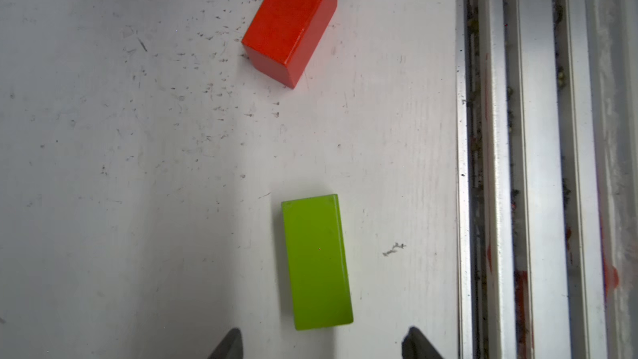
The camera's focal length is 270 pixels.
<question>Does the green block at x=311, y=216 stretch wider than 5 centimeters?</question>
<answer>No</answer>
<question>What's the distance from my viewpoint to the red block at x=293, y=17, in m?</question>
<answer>0.148 meters</answer>
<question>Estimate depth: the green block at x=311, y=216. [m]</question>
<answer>0.139 meters</answer>
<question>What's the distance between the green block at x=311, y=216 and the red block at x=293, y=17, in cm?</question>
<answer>10.2 centimeters</answer>
